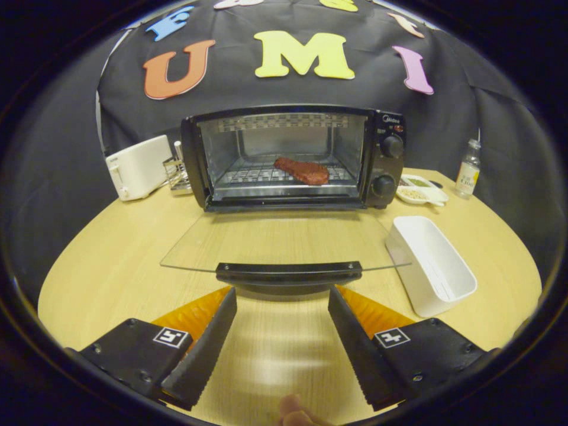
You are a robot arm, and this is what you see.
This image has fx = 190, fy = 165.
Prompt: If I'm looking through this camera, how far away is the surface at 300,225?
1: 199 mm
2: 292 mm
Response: 2

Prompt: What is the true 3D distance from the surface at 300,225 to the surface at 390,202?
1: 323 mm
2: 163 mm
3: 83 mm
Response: 2

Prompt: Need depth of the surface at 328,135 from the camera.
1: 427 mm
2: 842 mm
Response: 1

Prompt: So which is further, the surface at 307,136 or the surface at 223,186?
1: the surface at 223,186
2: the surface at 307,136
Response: 2

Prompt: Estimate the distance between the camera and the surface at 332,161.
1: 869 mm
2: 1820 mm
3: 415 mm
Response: 3

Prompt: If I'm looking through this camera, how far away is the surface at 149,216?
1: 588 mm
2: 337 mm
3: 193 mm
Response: 2

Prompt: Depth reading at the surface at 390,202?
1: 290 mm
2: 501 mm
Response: 1

